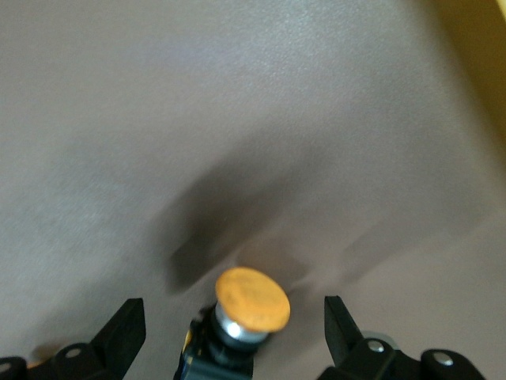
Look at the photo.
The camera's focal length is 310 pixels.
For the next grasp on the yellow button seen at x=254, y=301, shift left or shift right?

right

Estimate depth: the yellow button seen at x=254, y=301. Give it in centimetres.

about 14.4 cm

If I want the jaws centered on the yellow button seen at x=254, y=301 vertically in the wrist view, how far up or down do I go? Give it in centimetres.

up by 1.0 cm

